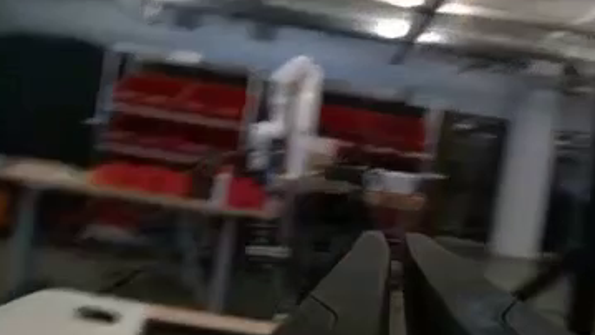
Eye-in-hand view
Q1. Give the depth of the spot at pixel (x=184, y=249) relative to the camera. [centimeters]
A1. 389cm.

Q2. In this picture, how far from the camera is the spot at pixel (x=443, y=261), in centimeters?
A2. 9cm.

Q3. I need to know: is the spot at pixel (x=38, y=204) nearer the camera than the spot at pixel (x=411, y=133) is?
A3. Yes.

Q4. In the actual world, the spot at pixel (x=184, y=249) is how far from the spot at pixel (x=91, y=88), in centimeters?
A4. 153cm.

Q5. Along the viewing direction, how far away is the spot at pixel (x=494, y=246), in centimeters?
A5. 477cm.

